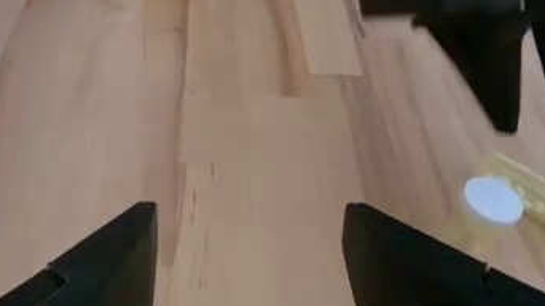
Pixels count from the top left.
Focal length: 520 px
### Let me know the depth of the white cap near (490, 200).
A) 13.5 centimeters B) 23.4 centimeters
B

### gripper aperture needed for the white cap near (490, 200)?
2.7 centimeters

